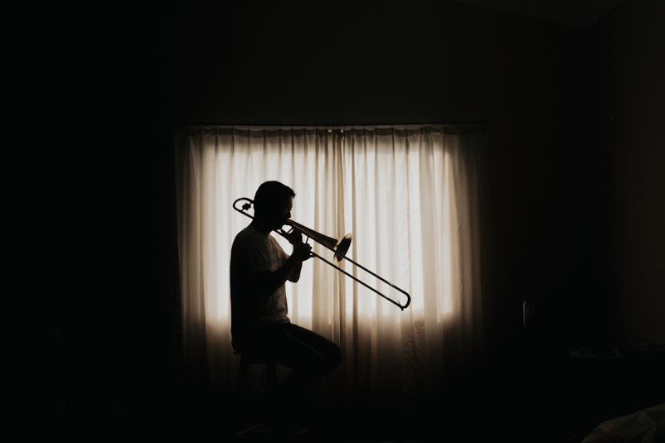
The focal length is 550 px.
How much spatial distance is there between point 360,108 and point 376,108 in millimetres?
110

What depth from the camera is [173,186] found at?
378 cm

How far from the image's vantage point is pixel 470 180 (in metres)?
3.78

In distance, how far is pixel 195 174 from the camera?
3.71 meters

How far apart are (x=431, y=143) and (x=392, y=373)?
5.18 feet

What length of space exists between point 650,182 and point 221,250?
8.79 ft

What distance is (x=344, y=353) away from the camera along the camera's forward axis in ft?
12.1

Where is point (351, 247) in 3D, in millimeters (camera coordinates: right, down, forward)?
(124, 178, 3699)

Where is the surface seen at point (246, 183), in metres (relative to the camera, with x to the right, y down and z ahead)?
(-0.58, -0.26, 3.71)

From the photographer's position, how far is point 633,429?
190 centimetres

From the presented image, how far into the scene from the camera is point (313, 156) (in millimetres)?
3776

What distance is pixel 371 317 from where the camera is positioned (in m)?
3.70

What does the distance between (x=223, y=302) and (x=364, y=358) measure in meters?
1.02

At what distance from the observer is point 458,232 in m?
3.75

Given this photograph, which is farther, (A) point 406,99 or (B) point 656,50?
(A) point 406,99

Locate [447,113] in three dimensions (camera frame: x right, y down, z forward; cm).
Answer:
(80, -76, 387)

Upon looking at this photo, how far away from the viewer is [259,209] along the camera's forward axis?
3002mm

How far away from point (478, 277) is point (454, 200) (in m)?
0.55

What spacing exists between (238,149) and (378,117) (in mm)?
991
